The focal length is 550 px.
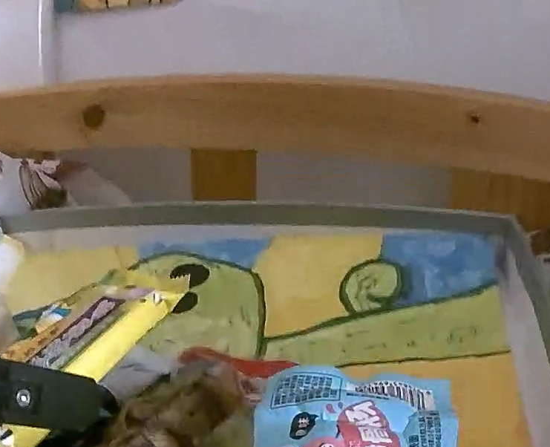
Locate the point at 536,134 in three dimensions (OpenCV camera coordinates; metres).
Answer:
(0.169, -0.066, 0.339)

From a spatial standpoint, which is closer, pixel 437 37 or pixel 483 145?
pixel 483 145

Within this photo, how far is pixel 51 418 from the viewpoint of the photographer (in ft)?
0.488

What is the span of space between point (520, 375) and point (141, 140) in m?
0.313

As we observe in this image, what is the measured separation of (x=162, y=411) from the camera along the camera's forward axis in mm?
194

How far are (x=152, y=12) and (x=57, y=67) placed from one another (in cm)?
10.6

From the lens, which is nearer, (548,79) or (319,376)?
(319,376)

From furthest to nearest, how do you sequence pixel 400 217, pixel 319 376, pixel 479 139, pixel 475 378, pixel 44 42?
pixel 44 42 → pixel 479 139 → pixel 400 217 → pixel 475 378 → pixel 319 376

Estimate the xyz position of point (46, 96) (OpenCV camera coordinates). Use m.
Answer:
(-0.187, -0.110, 0.421)

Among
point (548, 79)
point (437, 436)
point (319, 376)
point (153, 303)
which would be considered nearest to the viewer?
point (437, 436)

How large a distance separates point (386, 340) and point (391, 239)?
7.4 cm

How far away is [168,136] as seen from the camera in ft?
1.340

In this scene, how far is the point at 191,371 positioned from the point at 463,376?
0.122 m

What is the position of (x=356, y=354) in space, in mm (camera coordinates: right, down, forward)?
(39, 62, 257)

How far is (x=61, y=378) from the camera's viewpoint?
15.4 centimetres

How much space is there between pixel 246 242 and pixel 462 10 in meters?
0.242

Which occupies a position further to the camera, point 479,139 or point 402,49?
point 402,49

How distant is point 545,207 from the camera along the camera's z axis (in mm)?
350

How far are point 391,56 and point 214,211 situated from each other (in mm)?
189

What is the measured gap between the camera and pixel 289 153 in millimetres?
389

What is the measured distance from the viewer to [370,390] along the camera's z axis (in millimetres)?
149

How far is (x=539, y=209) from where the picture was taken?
1.152ft

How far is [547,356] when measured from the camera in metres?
0.213
